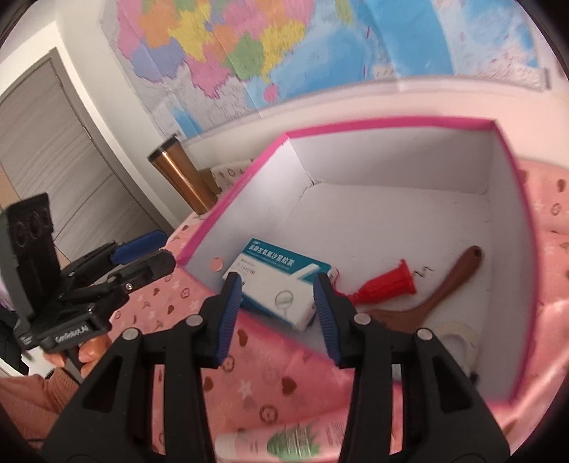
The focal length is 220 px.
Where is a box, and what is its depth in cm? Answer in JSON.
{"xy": [277, 277], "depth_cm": 21.8}
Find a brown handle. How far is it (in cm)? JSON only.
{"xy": [409, 320], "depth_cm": 15.3}
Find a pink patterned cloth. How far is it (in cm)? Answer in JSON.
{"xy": [269, 380], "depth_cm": 18.1}
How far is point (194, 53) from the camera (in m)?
0.313
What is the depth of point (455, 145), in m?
0.170
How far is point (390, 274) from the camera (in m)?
0.177
